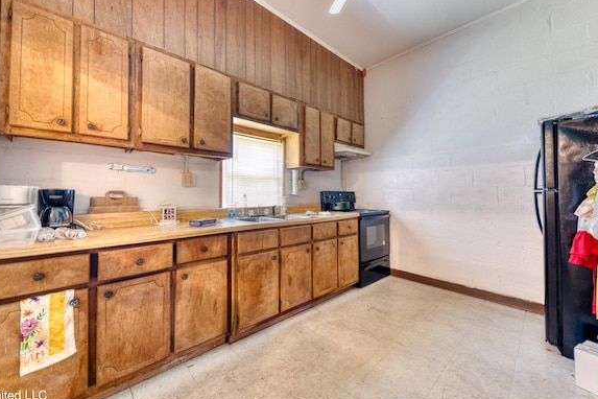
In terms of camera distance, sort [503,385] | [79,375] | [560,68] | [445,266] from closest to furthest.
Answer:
[79,375], [503,385], [560,68], [445,266]

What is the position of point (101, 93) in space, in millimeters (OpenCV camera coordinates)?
(-1312, -703, 1548)

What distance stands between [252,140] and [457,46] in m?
2.74

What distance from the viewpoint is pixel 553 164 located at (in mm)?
1849

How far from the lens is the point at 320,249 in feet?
8.56

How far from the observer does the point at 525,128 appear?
2.60 meters

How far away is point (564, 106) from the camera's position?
241 centimetres

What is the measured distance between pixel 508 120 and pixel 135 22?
364cm

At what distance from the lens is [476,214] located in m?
2.91

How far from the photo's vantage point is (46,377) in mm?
1186

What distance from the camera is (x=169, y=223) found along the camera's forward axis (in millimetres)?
1980

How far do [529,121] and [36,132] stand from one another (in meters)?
4.08

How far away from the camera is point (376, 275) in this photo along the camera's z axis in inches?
132

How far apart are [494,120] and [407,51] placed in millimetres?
1497

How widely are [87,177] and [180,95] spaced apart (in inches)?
36.1

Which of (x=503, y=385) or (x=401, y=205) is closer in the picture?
(x=503, y=385)

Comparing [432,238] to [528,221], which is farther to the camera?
[432,238]

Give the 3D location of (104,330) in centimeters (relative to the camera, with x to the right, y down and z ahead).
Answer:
(-109, 73, 134)

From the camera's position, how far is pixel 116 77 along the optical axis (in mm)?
1603

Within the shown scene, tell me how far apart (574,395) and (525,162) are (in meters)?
1.99

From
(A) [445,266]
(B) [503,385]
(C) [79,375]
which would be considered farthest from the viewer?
(A) [445,266]

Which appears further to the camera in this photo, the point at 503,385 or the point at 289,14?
the point at 289,14

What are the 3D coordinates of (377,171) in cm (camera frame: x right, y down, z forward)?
(116, -42, 374)
